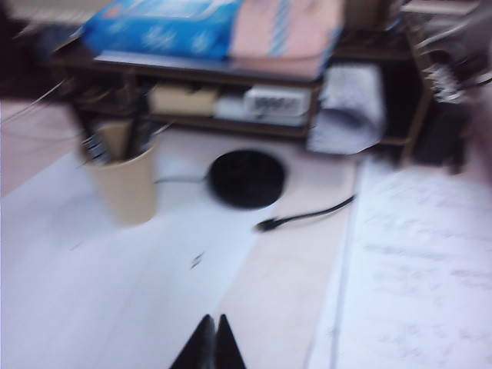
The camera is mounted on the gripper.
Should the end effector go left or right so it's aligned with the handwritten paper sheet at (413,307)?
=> Right.
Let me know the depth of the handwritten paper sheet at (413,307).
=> 32 cm.
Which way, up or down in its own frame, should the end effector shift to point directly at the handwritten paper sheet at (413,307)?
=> Down.
